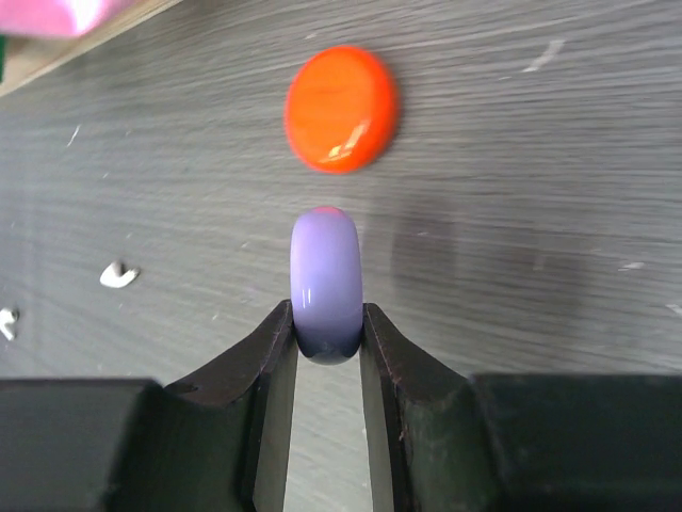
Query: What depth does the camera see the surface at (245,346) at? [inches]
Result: 4.0 inches
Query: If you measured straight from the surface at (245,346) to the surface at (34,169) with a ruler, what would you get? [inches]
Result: 15.5 inches
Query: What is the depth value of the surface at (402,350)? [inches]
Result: 3.8 inches
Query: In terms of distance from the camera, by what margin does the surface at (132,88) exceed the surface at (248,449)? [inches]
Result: 8.3 inches
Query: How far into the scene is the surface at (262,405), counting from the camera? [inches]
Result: 3.1 inches
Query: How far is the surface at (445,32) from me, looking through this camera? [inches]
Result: 6.1 inches
